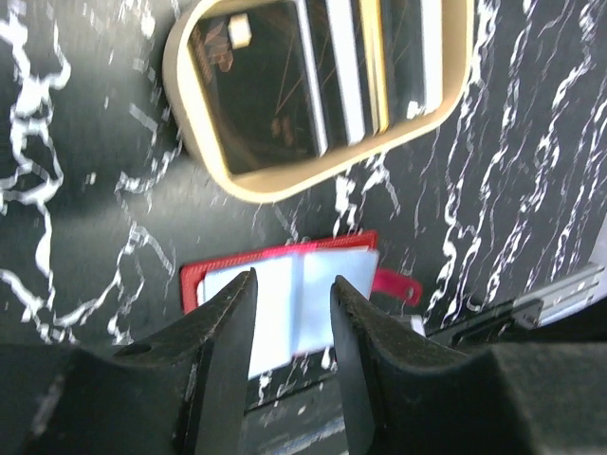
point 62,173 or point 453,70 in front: Point 62,173
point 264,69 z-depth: 19.2 centimetres
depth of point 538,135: 39.5 centimetres
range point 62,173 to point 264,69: 11.5 centimetres
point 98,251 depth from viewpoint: 20.7 centimetres
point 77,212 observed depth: 19.5 centimetres
